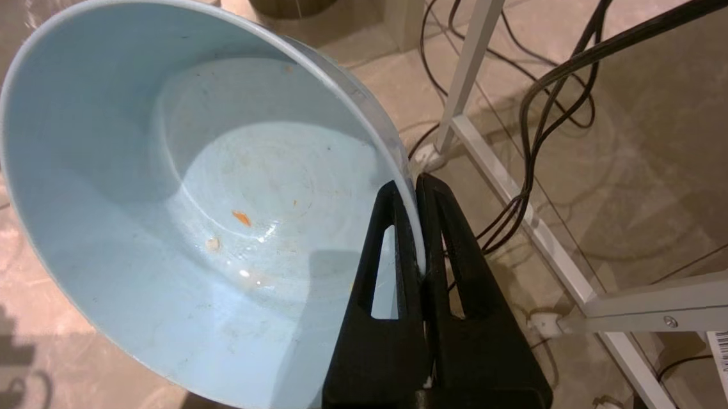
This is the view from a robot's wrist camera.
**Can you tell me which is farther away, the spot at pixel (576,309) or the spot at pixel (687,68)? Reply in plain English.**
That's the spot at pixel (687,68).

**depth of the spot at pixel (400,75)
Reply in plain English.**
About 32.1 in.

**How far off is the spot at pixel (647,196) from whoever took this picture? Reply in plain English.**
Looks like 28.4 in.

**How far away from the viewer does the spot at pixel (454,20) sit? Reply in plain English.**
Somewhere near 33.5 in.

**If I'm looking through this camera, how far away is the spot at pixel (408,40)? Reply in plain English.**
Estimated at 31.5 in.

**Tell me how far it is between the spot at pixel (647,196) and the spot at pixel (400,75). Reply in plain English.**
Looks like 20.0 in.

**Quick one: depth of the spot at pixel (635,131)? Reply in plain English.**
About 29.8 in.

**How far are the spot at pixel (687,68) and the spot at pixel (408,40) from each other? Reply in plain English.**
I'd say 22.2 in.

